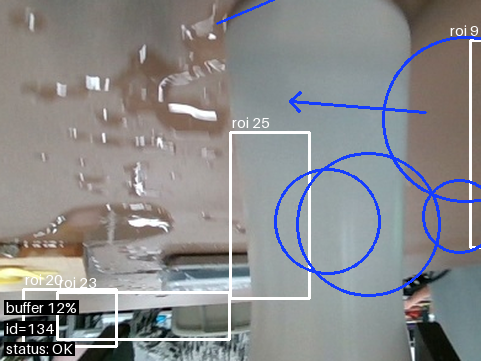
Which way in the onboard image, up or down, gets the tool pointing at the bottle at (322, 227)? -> up
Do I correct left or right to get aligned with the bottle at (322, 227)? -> right
